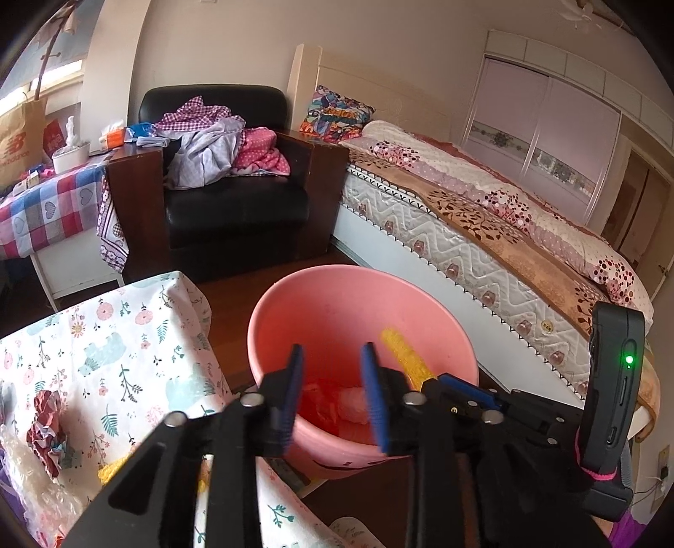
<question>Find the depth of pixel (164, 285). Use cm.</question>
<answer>About 25.5 cm.</answer>
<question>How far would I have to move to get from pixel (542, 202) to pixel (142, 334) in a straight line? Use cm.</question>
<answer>About 200.9 cm.</answer>
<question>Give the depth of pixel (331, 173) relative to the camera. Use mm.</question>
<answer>About 1002 mm.</answer>
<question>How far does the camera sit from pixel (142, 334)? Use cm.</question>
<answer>About 21.1 cm.</answer>
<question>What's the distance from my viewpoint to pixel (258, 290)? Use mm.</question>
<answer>About 991 mm.</answer>
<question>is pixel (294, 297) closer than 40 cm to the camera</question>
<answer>Yep.</answer>
